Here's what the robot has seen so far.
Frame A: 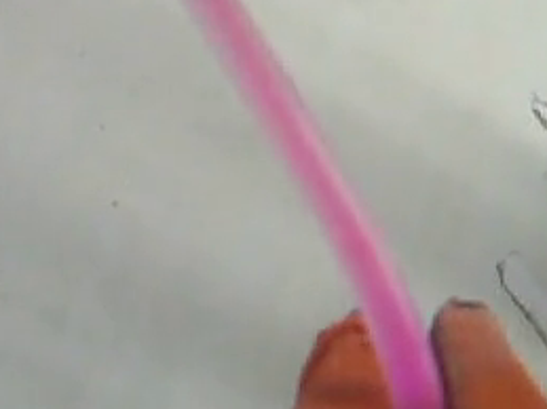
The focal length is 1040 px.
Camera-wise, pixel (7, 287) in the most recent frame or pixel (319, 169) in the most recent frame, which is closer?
pixel (7, 287) in the most recent frame
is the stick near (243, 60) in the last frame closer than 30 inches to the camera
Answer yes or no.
yes
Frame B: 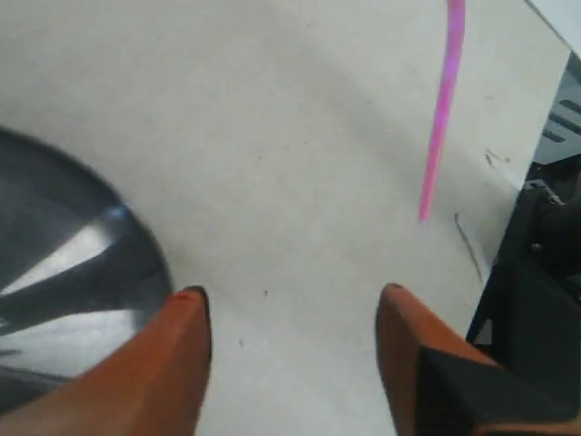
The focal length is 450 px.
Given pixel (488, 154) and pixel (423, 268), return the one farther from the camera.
pixel (488, 154)
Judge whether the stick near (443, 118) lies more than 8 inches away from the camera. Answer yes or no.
yes
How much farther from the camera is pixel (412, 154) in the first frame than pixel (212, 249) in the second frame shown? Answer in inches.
4.9 inches
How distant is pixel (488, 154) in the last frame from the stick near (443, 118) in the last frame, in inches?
2.6 inches
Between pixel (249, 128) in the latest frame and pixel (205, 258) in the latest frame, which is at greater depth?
pixel (249, 128) in the latest frame
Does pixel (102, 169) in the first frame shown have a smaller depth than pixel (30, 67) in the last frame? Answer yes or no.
no
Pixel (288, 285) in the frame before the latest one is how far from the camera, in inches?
15.1 inches
